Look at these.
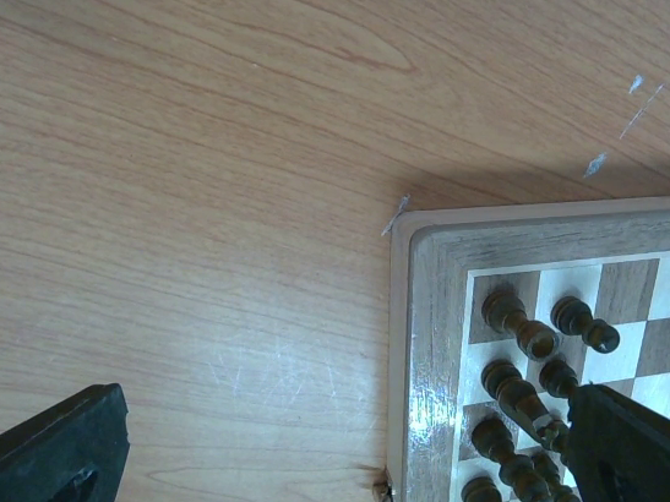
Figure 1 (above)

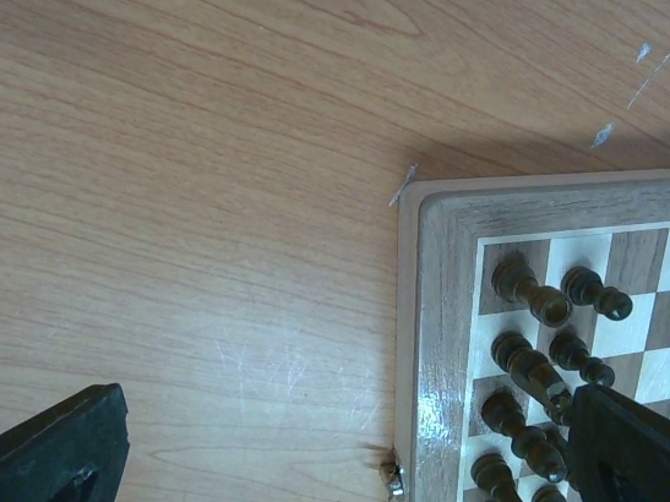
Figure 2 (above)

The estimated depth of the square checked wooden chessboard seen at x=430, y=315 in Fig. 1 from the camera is 19.1 centimetres.
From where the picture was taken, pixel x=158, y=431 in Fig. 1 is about 20.8 centimetres away.
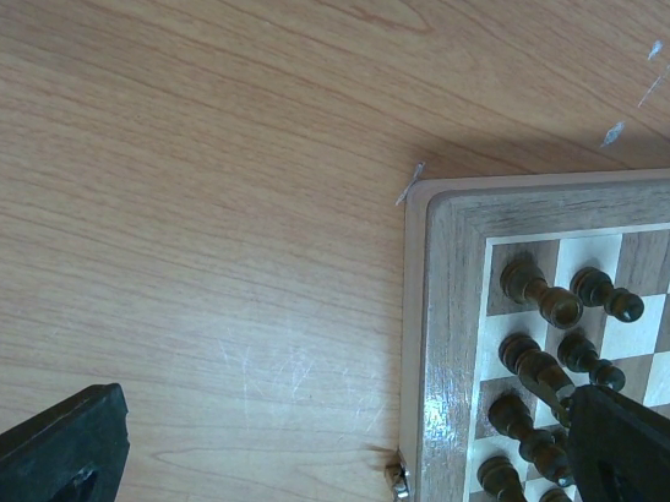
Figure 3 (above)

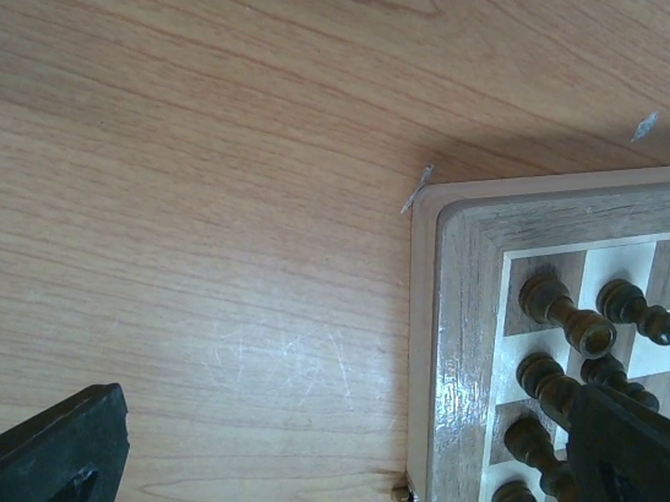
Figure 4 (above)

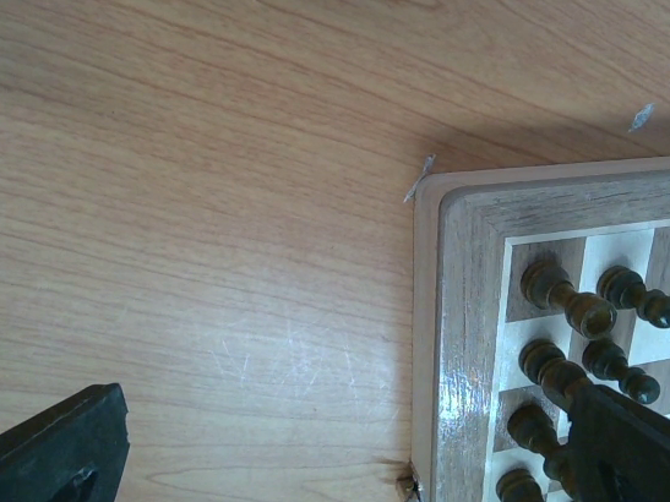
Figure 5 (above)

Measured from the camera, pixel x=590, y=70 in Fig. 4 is 17.1 centimetres away.
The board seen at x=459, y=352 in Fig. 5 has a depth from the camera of 17.6 centimetres.
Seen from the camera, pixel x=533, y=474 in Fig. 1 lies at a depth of 18.8 centimetres.
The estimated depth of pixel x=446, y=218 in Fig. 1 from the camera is 18.9 centimetres.
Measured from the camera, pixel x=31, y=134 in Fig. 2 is 16.3 centimetres away.
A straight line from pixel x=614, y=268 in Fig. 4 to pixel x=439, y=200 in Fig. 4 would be 7.3 centimetres long.
